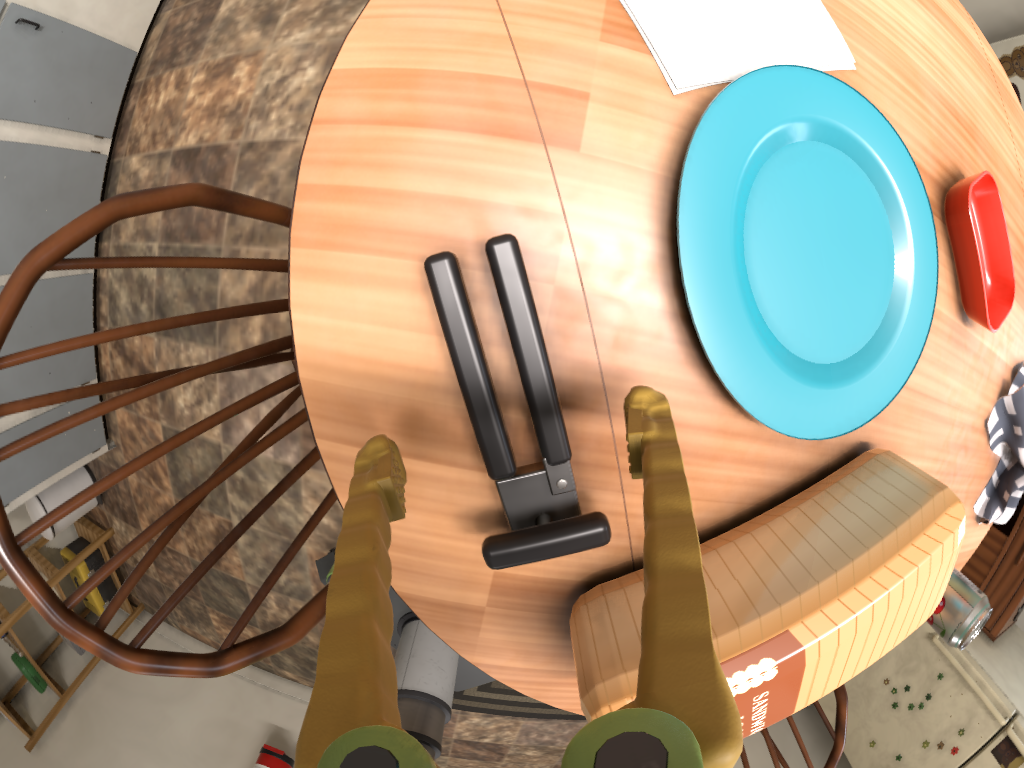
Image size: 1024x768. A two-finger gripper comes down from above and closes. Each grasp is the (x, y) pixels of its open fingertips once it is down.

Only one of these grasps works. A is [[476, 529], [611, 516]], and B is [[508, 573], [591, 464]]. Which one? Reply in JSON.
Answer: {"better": "A", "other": "blocked"}

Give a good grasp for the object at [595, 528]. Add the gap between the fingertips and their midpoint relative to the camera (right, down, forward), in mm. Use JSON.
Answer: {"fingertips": [[470, 503], [612, 525]], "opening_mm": 83, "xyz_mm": [18, 74, 221]}

